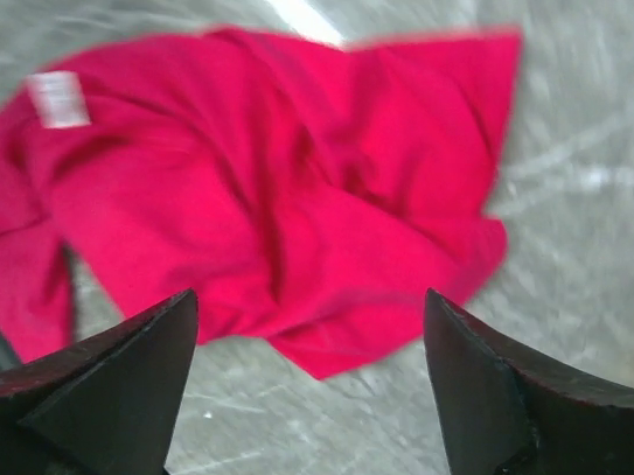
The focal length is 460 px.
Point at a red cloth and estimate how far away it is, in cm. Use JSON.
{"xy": [290, 177], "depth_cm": 34.7}
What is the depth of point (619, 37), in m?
0.307
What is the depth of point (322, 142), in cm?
31.8
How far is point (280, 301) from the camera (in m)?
0.351
